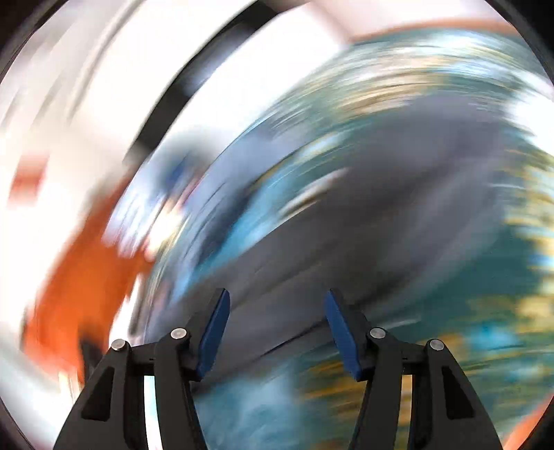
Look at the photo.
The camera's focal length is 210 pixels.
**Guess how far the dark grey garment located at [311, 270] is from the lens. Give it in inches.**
~8.2 in.

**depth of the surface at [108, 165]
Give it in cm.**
~149.4 cm.

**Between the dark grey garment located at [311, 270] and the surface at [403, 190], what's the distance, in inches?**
~4.7 in.

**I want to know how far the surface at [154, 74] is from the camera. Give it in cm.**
~124.3 cm.

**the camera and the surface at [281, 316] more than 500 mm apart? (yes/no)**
No.

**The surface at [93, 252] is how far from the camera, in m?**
~0.952 m.

